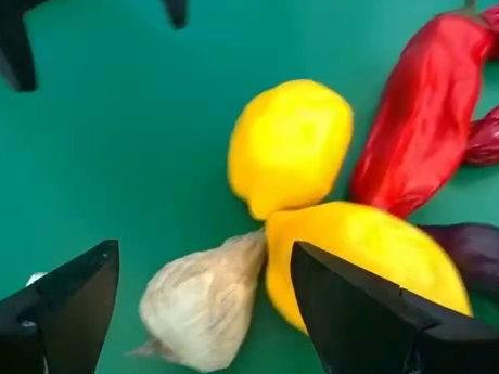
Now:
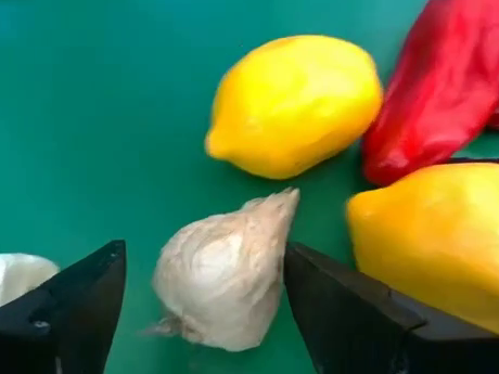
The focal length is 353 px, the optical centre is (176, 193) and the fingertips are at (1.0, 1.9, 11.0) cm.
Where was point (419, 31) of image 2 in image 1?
[398, 80]
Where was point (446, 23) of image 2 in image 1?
[419, 74]
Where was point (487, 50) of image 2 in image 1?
[455, 102]
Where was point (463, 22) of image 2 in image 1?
[434, 74]
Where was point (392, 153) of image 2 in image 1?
[376, 199]
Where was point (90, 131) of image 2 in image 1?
[109, 161]
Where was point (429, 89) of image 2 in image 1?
[405, 138]
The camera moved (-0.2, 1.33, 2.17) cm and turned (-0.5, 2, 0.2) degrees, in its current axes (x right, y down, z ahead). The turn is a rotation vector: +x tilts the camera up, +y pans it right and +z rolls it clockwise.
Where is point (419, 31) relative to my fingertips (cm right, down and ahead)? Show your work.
Same point in image 1: (398, 80)
Lens distortion: small
With the camera's turn undone = (398, 80) rotated by (0.5, -2, -0.2) degrees = (381, 78)
Shift in y = 78 - 31 = 47 px
Pixels from centre = 78 - 193 = -115 px
Depth = (focal length · move down - pixels from centre · move ahead) / shift = (353 · 1.33 - (-115) · 2.17) / 47 = (469.49 - (-249.55)) / 47 = 719.04 / 47 = 15.3 cm
Right of the camera ≈ 10.7 cm
Down from the camera ≈ -7.1 cm
From the fingertips = (right, down, depth) - fingertips = (10.7, -7.1, 15.3) - (1.0, 1.9, 11.0) = (9.7, -9.0, 4.3) cm
Between the fingers? no
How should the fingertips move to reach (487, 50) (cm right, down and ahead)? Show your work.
Same point in image 1: (455, 102)
Lens distortion: small
With the camera's turn undone = (455, 102) rotated by (0.5, -2, -0.2) degrees = (436, 100)
Shift in x = 436 - 487 = -51 px
Pixels from centre = 436 - 176 = 260 px
Depth = (focal length · move right - pixels from centre · move ahead) / shift = (353 · (-0.2) - 260 · 2.17) / (-51) = (-70.6 - 564.2) / (-51) = -634.8 / (-51) = 12.4 cm
Right of the camera ≈ 11.1 cm
Down from the camera ≈ -5.1 cm
From the fingertips = (right, down, depth) - fingertips = (11.1, -5.1, 12.4) - (1.0, 1.9, 11.0) = (10.1, -7.0, 1.4) cm
Between the fingers? no
